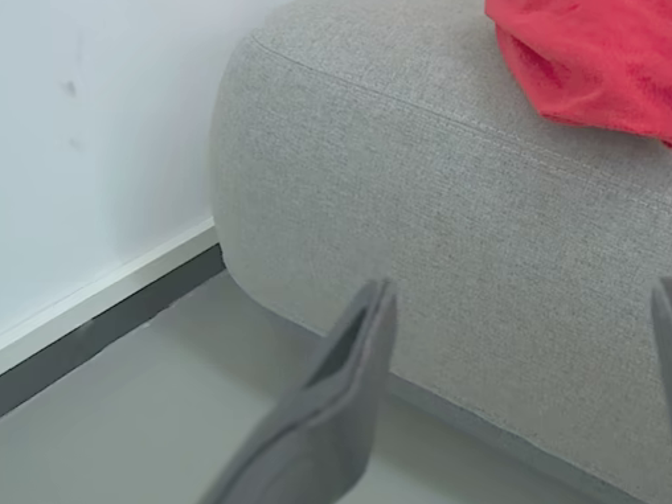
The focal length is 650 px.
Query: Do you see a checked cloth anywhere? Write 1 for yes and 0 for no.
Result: 0
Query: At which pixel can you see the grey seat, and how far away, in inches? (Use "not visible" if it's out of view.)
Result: <531, 225>, 14.6 inches
